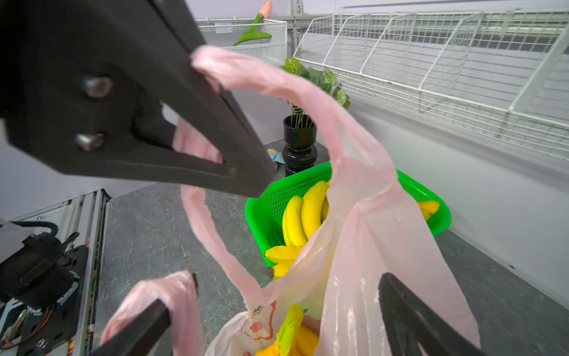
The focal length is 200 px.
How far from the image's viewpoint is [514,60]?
1.050 ft

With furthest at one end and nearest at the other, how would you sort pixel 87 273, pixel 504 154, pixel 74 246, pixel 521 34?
pixel 74 246 → pixel 87 273 → pixel 504 154 → pixel 521 34

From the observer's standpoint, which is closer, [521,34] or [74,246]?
[521,34]

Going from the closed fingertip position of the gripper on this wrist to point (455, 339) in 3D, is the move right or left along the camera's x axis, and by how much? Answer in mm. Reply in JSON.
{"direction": "right", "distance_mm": 47}

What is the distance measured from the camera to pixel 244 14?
597 mm

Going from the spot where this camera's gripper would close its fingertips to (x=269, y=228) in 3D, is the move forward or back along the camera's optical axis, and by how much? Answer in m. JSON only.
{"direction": "forward", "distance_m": 0.352}

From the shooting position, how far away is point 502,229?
40.3 centimetres

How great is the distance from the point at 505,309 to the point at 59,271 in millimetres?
794

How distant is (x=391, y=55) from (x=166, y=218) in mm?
681

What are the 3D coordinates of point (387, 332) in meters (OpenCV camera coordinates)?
(0.043, 0.063, 0.084)

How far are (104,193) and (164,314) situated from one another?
0.741 meters

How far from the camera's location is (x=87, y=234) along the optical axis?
494 millimetres

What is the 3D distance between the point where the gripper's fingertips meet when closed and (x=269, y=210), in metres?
0.358

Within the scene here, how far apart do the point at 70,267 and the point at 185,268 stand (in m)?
0.247

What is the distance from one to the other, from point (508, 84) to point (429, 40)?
15.6 centimetres

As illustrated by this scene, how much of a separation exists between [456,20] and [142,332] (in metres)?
0.535

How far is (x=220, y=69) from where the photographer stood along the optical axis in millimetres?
63

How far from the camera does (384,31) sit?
441 millimetres

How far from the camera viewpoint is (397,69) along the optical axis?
1.551ft

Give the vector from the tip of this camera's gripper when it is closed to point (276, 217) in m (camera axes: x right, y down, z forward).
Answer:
(-0.022, 0.046, 0.372)

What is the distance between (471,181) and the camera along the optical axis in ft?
1.397

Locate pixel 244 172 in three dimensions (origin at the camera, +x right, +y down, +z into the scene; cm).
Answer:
(-1.5, 0.0, 7.5)

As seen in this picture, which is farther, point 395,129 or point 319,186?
point 395,129

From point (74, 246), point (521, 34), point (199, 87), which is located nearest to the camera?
point (199, 87)

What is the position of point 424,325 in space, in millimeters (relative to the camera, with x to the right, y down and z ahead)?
(42, 44, 61)

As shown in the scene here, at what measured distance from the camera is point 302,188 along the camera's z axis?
0.480m
